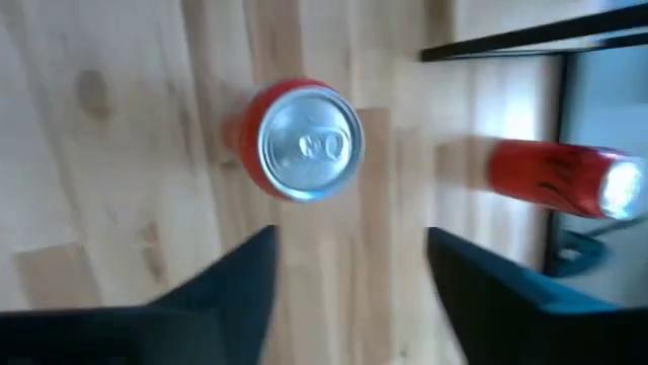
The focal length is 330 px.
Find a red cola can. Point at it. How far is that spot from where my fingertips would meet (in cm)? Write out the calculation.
Where the fingertips would meet: pixel (362, 239), depth ≈ 10.9 cm
Red cola can: pixel (579, 178), depth ≈ 28.4 cm
Forward = object depth - fingertip depth = 28.4 - 10.9 = 17.5 cm
Right of the fingertips ≈ 20.7 cm
Down from the fingertips ≈ -2.2 cm
Distance = √(forward² + right² + down²) = √(17.5² + 20.7² + (-2.2)²) = 27.2 cm
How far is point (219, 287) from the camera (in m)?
0.064
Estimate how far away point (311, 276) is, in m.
0.315
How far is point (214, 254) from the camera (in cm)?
27.4
